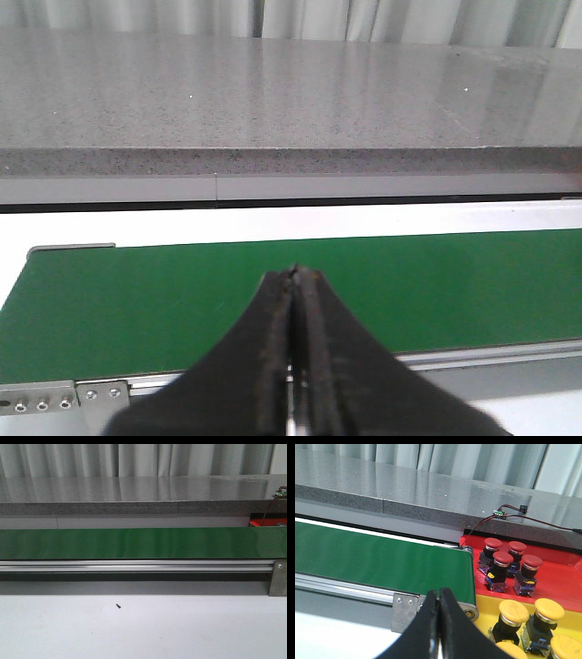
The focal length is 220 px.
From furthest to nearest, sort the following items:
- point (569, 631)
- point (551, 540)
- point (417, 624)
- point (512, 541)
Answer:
point (551, 540) → point (512, 541) → point (569, 631) → point (417, 624)

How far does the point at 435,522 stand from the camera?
574 mm

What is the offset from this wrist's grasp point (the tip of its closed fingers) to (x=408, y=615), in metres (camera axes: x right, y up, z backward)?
(-0.043, -0.063, -0.187)

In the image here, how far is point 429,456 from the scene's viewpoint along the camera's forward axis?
109.4 cm

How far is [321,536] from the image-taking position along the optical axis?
397 mm

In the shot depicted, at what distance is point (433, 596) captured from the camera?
0.102 m

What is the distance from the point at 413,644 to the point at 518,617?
9.28 inches

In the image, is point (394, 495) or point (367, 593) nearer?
point (367, 593)

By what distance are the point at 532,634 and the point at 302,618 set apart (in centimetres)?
32.5

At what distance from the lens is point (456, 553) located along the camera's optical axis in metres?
0.411

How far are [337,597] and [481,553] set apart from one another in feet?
0.972

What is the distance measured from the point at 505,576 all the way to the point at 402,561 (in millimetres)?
201

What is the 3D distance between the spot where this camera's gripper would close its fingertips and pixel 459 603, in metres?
0.178

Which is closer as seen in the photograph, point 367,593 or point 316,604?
point 367,593

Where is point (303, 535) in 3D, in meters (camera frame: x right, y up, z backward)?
(-0.235, 0.019, -0.389)

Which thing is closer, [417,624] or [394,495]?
[417,624]

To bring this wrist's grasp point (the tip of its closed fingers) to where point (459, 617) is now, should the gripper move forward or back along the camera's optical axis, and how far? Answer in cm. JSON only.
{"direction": "back", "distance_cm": 3.3}

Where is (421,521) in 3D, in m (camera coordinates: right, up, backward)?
(-0.041, 0.065, -0.585)

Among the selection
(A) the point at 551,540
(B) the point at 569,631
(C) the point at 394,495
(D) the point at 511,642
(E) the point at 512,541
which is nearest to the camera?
(D) the point at 511,642

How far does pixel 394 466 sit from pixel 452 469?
29.8 cm

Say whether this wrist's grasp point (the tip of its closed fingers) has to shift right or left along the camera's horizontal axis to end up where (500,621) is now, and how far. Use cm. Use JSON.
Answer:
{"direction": "right", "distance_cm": 7.9}

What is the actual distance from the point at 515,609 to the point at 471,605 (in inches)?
2.13

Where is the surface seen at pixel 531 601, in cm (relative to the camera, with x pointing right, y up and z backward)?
(16.0, -9.3, -37.7)

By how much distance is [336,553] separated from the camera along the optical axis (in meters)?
0.353

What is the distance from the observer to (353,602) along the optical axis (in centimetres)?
35.7

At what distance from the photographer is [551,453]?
101.9 cm

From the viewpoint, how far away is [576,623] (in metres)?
0.370
